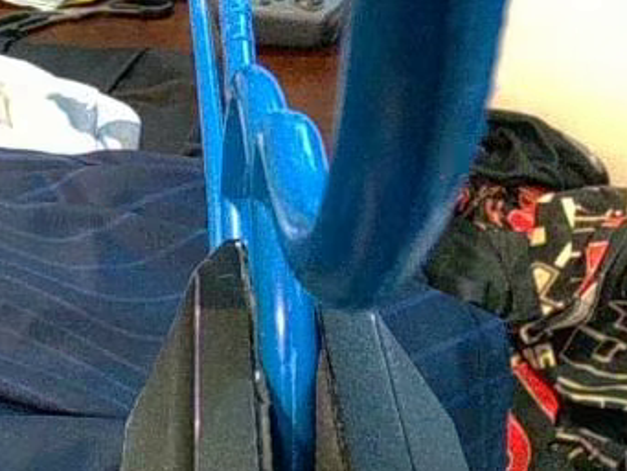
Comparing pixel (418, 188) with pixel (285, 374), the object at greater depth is pixel (285, 374).
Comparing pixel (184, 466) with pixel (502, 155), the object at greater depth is pixel (502, 155).
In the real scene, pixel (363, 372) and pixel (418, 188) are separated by 3.2 cm, point to point.
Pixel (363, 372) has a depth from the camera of 7.8 cm.
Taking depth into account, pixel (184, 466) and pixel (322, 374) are 1.7 cm apart.
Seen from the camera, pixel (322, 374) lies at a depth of 7.9 cm.
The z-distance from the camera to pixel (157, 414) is 7.6 cm.
